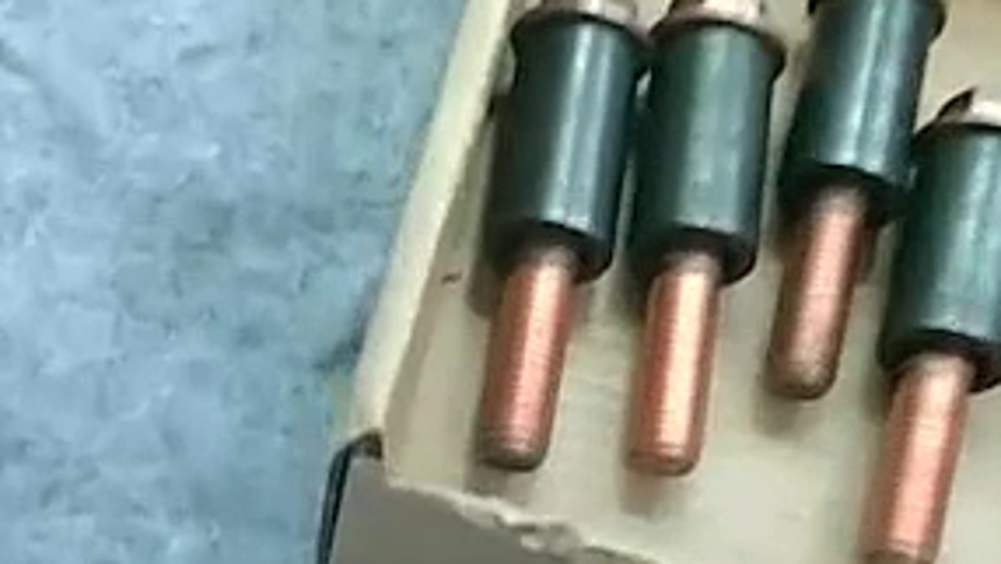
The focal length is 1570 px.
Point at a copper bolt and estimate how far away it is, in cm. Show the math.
Location: (526, 348)
Endpoints: (506, 466), (546, 241)
Apparent size = sqrt((546 - 506)^2 + (466 - 241)^2) = 229 px
True size ≈ 3.2 cm
Distance = focal length * true size / apparent size = 1570 * 3.2 / 229 = 21.9 cm
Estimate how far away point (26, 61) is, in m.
0.228
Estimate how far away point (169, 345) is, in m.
0.212
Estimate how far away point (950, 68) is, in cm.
24.6
